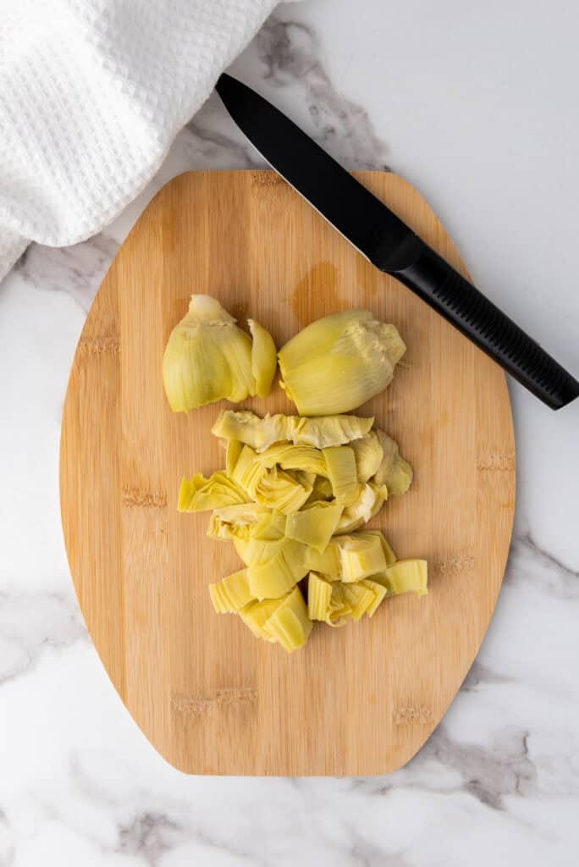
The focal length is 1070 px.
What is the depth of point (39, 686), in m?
0.537
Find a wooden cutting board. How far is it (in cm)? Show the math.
Pixel: (173, 552)
Opposite edges: (238, 175), (311, 773)
Size in the image = √((311 − 238)² + (773 − 175)²) = 602 px
Real size ≈ 29.0 cm
Distance from the camera = focal length × real size ÷ size in the image = 1070 × 29.0 ÷ 602 = 51.5 cm
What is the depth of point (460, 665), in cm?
51.9
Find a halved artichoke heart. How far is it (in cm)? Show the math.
Pixel: (339, 362)
Opposite edges: (284, 389), (398, 333)
Size in the image = √((398 − 284)² + (389 − 333)²) = 127 px
Real size ≈ 5.8 cm
Distance from the camera = focal length × real size ÷ size in the image = 1070 × 5.8 ÷ 127 = 48.9 cm
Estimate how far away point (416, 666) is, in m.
0.518
